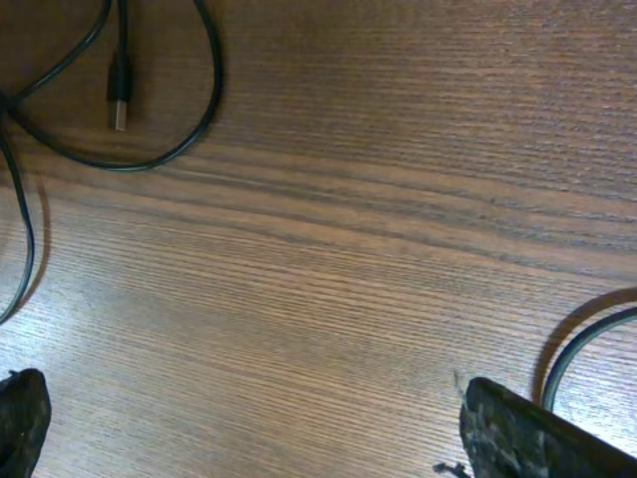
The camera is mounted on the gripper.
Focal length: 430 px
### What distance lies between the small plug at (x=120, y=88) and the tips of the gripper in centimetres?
16.2 cm

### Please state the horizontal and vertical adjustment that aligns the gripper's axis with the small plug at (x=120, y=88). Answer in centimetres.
left 6.6 cm, up 5.1 cm

